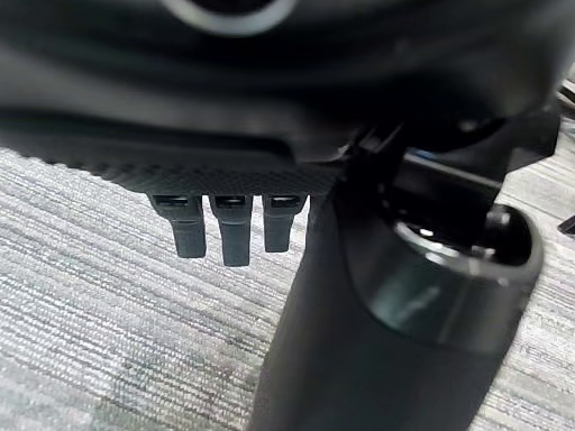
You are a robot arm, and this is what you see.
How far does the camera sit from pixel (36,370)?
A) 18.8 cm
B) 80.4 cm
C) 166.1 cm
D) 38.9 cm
A)
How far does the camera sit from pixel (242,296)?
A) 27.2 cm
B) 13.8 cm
A)
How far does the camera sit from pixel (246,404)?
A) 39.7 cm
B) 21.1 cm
B)
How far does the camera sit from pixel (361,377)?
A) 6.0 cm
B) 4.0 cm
A)
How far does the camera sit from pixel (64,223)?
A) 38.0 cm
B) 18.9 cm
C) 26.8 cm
C)
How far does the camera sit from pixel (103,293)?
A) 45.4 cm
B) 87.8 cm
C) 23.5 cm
C)
